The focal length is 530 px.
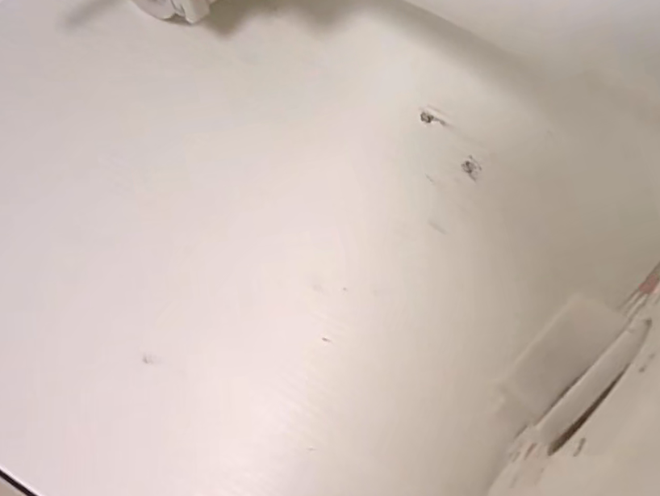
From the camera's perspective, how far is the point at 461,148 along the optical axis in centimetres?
26.1

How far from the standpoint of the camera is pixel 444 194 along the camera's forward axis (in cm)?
25.5

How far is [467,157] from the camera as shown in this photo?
25.9cm

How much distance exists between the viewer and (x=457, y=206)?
0.828 ft

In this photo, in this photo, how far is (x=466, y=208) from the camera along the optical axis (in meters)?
0.252
